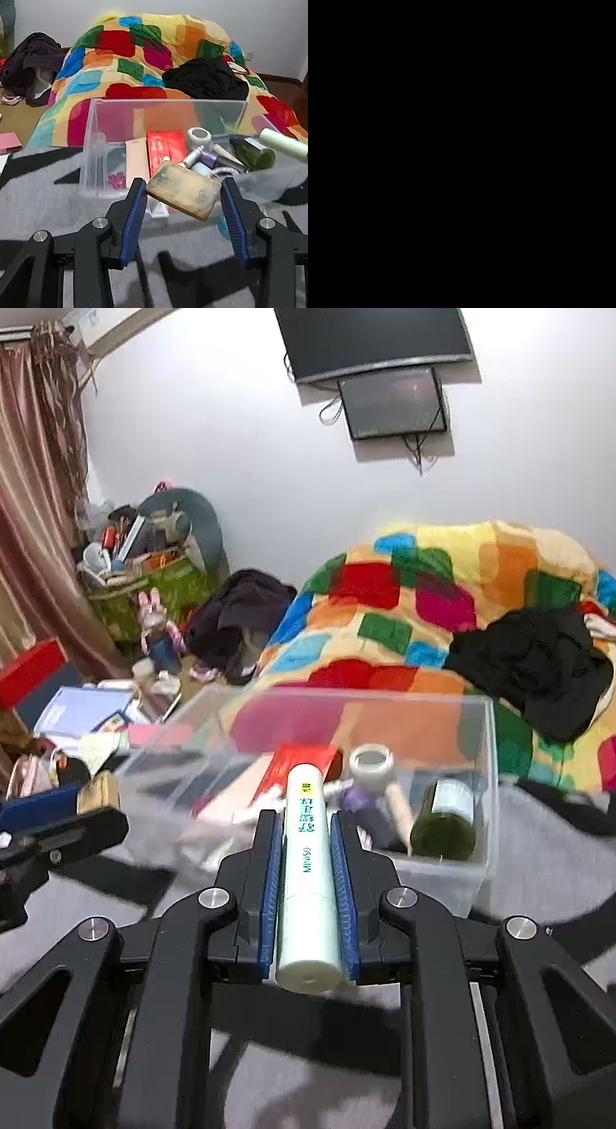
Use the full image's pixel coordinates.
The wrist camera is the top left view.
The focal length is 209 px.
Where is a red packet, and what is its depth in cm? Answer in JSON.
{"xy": [166, 146], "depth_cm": 28.8}
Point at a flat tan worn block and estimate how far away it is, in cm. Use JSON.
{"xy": [183, 194], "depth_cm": 11.2}
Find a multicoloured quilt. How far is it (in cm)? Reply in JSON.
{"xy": [147, 47], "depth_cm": 77.3}
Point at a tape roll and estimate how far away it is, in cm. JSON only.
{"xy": [199, 134], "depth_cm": 33.2}
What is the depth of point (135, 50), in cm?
74.1
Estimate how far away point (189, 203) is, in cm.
10.9
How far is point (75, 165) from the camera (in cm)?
25.4
